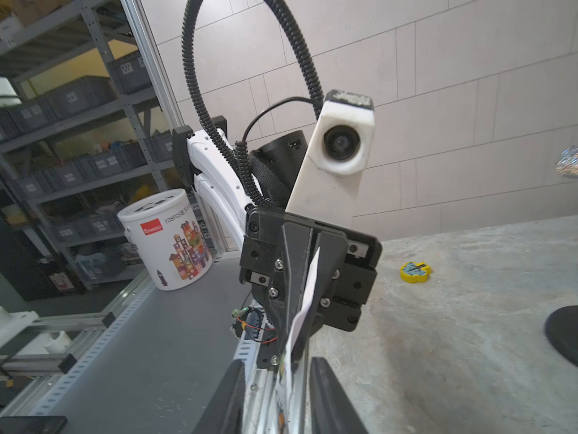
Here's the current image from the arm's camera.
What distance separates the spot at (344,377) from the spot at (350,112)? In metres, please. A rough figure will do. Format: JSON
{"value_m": 0.35}

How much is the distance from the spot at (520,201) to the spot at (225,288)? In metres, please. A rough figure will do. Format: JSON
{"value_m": 0.76}

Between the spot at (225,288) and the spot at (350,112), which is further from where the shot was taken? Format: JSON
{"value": "spot at (225,288)"}

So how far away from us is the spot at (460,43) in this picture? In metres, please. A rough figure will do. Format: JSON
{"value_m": 0.53}

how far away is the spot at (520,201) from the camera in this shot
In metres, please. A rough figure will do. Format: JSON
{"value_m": 0.62}

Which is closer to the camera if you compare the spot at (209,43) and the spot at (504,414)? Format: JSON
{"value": "spot at (504,414)"}

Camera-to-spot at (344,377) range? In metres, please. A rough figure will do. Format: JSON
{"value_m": 0.36}

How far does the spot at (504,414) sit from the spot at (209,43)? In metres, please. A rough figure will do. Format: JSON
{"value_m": 0.81}

